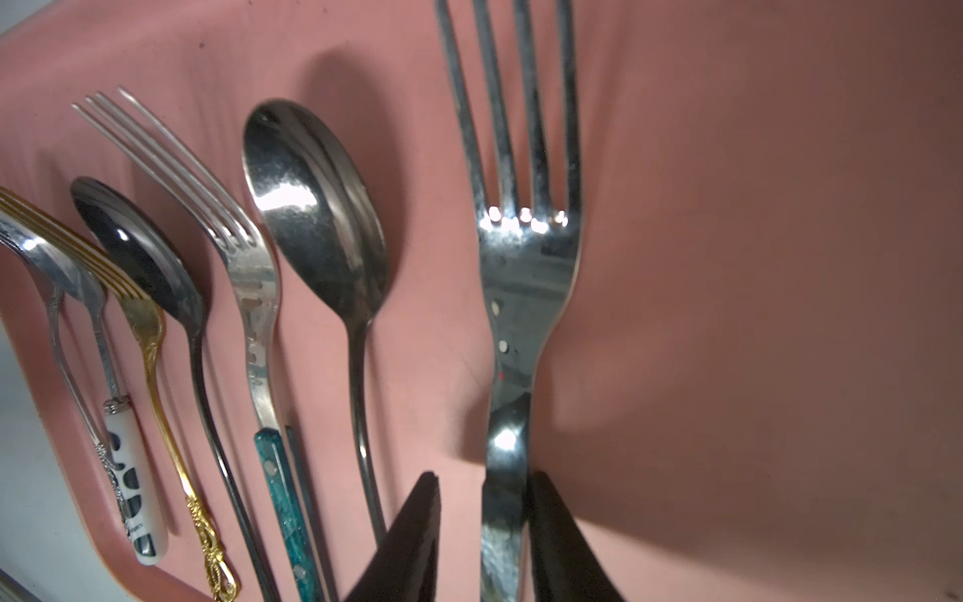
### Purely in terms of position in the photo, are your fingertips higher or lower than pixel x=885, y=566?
Higher.

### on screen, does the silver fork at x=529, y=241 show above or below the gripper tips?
Above.

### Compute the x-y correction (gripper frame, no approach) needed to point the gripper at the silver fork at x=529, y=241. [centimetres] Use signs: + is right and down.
(1.0, -6.4)

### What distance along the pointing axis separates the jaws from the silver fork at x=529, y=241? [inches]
0.4

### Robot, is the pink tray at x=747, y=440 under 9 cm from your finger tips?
Yes.

